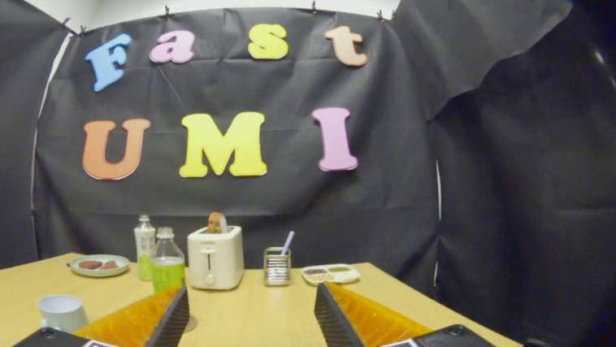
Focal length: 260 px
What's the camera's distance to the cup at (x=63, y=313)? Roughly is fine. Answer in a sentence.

Its depth is about 171 millimetres.

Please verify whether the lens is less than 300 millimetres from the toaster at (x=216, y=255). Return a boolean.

False

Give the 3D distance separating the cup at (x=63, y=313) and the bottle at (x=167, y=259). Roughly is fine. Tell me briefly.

Roughly 222 millimetres.

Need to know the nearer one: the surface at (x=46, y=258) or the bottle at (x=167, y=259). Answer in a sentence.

The closer one is the bottle at (x=167, y=259).

